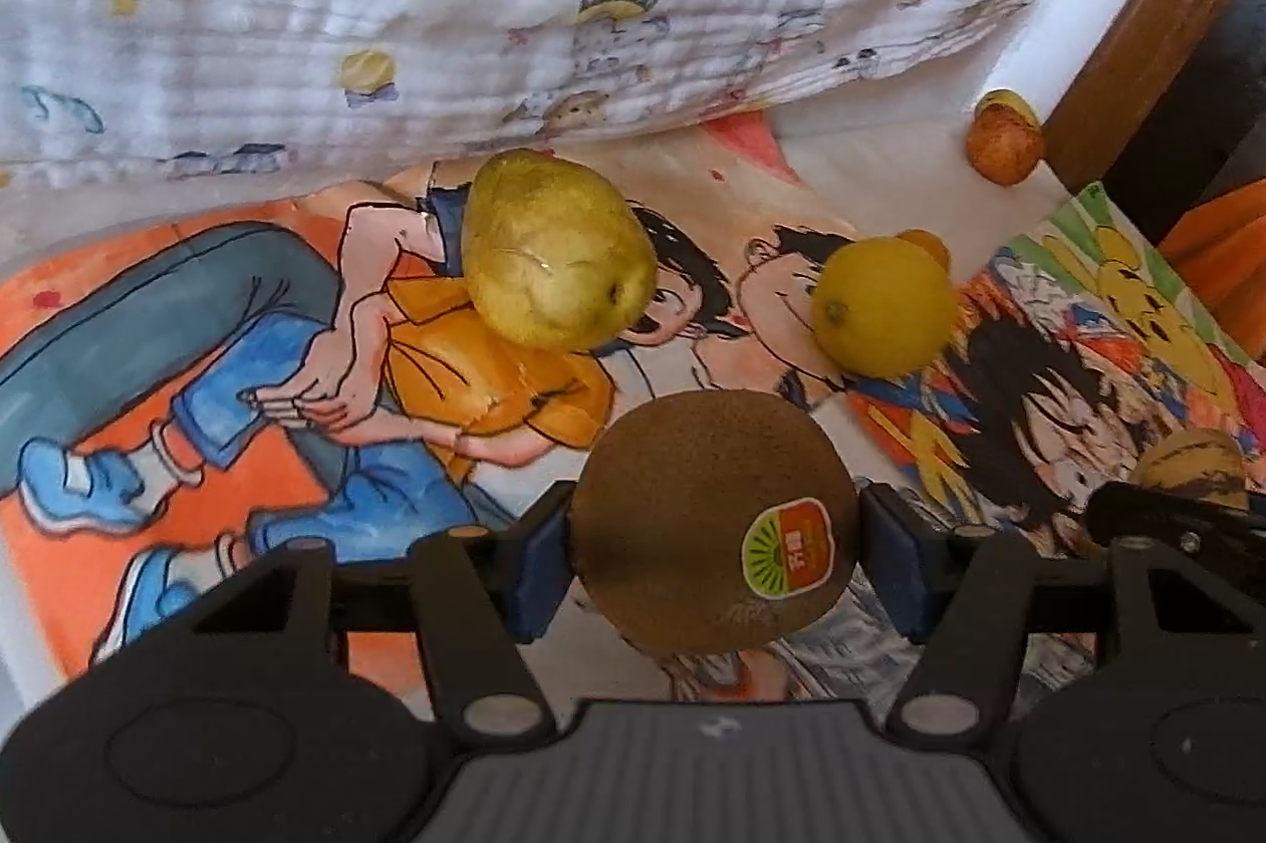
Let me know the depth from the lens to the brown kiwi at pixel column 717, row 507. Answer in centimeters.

approx. 12.1 cm

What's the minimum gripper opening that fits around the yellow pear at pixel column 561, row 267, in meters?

approx. 0.055 m

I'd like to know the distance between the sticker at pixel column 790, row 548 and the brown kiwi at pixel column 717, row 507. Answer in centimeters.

approx. 1.5 cm

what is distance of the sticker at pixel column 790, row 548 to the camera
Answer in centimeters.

approx. 12.2 cm

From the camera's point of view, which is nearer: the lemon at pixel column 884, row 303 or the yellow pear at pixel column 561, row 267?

the yellow pear

